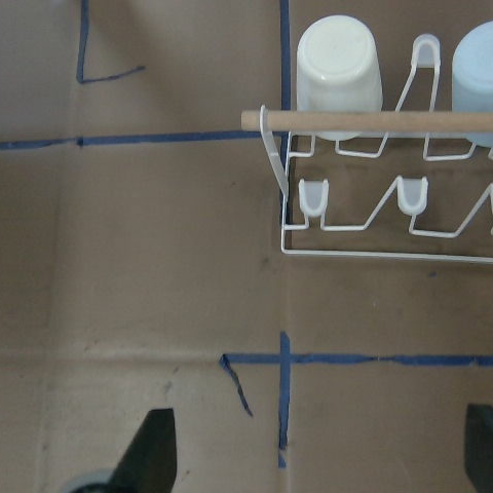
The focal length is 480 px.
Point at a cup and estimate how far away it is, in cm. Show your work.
Position in the image: (338, 74)
Endpoints: (297, 63), (378, 63)
Apparent size = 378 - 297 = 81 px
Actual size ≈ 6.3 cm
Depth = focal length × actual size / apparent size = 480 × 6.3 / 81 = 37.3 cm
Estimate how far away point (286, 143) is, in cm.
49.8
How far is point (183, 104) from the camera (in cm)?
52.2
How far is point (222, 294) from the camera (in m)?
0.488
